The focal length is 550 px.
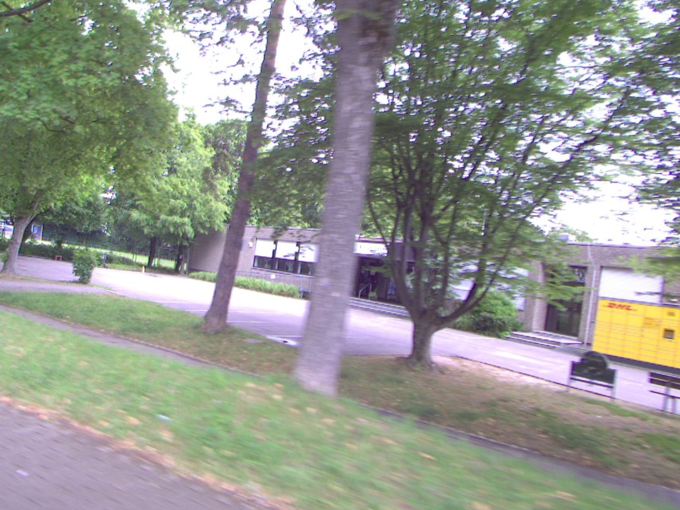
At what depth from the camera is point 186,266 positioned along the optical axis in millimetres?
47098

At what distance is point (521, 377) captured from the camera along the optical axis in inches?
589

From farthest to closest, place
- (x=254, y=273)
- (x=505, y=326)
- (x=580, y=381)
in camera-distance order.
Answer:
(x=254, y=273), (x=505, y=326), (x=580, y=381)

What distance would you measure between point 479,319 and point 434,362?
37.6ft

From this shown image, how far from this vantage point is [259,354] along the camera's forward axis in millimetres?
12648

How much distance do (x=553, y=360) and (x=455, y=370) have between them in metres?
6.32

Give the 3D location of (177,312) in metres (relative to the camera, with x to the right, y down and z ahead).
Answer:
(-5.43, 1.86, 17.92)

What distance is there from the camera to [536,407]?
11.4 m

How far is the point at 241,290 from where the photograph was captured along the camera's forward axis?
34660 mm

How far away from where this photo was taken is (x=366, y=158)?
5.62 metres

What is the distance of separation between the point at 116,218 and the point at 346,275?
4882cm

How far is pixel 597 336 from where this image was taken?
2018cm

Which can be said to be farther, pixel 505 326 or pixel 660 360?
pixel 505 326

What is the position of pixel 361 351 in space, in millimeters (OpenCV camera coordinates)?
(545, 2530, 14956)

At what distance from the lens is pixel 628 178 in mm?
14003

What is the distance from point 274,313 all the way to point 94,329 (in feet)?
30.8

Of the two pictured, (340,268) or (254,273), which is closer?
(340,268)

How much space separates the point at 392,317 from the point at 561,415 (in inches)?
651

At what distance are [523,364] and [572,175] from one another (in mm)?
8849

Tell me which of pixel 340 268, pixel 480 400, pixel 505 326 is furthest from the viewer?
pixel 505 326

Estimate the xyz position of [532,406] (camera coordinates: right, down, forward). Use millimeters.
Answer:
(3855, 2963, 11427)

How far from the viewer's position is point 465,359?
16933 millimetres

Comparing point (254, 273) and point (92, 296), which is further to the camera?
point (254, 273)
